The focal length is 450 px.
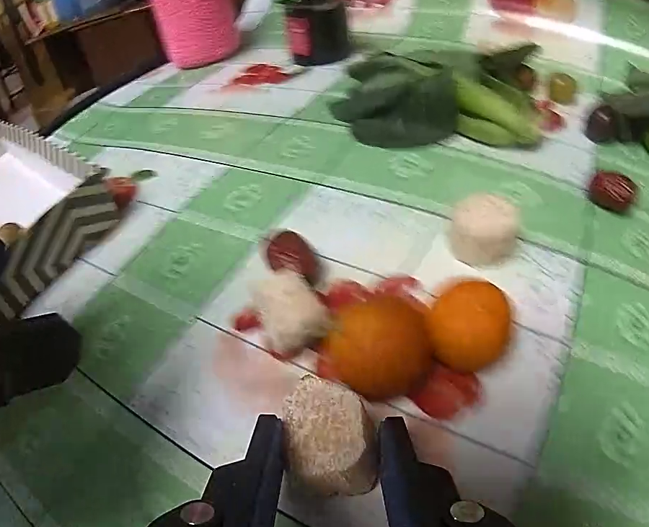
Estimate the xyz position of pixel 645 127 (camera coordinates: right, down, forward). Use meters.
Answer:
(0.201, -0.093, 0.218)

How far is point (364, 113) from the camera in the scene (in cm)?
25.7

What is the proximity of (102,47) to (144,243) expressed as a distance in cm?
152.3

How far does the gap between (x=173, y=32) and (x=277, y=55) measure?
0.108 m

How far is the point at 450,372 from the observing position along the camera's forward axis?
0.458 ft

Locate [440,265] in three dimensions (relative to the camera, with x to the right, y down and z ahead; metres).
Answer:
(0.046, 0.000, 0.175)

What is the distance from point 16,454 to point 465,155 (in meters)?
0.259

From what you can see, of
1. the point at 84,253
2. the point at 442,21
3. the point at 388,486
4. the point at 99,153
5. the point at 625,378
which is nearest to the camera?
the point at 388,486

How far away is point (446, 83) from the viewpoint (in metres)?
0.222

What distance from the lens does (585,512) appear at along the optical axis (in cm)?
9.9

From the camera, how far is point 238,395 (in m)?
0.144

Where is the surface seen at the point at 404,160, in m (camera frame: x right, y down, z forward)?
(0.043, -0.056, 0.232)

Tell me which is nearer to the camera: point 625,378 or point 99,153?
point 625,378

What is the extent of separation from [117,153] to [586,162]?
31.0 centimetres

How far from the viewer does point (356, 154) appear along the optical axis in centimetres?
24.1

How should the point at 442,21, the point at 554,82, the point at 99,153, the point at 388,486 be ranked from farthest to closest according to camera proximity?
1. the point at 442,21
2. the point at 99,153
3. the point at 554,82
4. the point at 388,486

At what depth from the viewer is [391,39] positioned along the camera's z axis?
397 mm

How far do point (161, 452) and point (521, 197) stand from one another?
19.1 centimetres

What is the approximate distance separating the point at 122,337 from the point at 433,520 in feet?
0.475

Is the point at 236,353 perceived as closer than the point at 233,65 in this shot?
Yes

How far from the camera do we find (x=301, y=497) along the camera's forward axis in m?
0.117

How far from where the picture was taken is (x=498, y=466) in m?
0.115

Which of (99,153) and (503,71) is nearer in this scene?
(503,71)
